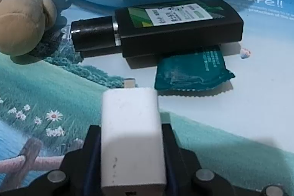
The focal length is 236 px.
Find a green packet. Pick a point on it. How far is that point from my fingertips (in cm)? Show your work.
Where the fingertips would meet: at (132, 135), depth ≈ 12.9 cm
Green packet: at (194, 72), depth ≈ 14.8 cm
Forward = object depth − fingertip depth = 14.8 − 12.9 = 1.9 cm
Right of the fingertips ≈ 4.0 cm
Down from the fingertips ≈ -3.5 cm
Total distance = √(forward² + right² + down²) = √(1.9² + 4.0² + (-3.5)²) = 5.6 cm
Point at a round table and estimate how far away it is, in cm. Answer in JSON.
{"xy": [285, 118], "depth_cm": 13.2}
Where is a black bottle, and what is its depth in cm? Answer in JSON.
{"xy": [171, 30], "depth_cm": 14.5}
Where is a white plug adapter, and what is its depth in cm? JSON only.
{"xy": [132, 141], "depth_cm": 9.3}
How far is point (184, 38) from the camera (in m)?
0.149
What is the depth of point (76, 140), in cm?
13.2
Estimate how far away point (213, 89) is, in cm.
15.1
